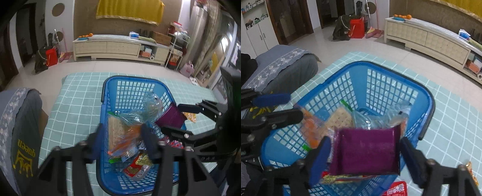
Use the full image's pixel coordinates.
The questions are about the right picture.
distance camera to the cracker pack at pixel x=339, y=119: 232 mm
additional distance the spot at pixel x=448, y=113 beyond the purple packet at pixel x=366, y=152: 155 mm
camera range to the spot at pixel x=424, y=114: 148 mm
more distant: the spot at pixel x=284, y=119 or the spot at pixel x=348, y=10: the spot at pixel x=348, y=10
